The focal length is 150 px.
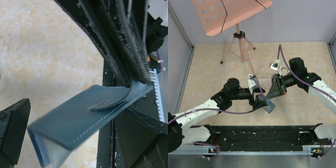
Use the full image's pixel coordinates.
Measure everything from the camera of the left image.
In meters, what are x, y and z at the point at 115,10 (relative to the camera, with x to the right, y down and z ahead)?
(0.016, -0.037, 0.078)

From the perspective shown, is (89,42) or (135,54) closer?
(135,54)

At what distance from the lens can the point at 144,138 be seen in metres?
0.087

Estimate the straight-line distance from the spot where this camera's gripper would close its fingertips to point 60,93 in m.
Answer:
0.225

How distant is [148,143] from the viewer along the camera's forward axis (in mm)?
82

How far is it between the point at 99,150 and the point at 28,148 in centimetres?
15.0

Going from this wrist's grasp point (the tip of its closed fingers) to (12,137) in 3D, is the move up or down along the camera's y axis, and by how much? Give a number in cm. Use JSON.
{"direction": "down", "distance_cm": 1.8}

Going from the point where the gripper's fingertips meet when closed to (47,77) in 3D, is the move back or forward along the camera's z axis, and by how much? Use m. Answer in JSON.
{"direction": "forward", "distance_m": 0.232}

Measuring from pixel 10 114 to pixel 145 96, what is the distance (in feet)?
1.257

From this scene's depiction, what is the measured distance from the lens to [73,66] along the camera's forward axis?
1.370ft

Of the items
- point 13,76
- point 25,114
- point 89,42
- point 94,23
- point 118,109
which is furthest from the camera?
point 89,42

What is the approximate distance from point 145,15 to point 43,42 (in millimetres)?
372

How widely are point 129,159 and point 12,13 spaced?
0.519m

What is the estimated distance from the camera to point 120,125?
0.414 feet

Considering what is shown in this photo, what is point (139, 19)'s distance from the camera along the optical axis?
10.7 centimetres

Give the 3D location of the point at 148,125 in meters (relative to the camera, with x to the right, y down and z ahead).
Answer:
(0.035, 0.023, 0.087)

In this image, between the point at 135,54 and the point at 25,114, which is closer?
the point at 135,54

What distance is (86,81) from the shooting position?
40.6cm

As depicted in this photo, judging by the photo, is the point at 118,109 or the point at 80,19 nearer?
the point at 80,19

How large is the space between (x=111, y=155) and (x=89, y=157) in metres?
0.049

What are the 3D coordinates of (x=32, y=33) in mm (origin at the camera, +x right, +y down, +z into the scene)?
(-155, -153, 440)

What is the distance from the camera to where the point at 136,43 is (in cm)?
8.9

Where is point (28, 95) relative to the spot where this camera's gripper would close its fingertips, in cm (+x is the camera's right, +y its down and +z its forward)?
(-11.7, 0.7, 19.7)

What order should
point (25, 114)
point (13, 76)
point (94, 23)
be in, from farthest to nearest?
point (13, 76), point (25, 114), point (94, 23)

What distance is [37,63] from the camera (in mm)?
394

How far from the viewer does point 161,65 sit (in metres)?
0.496
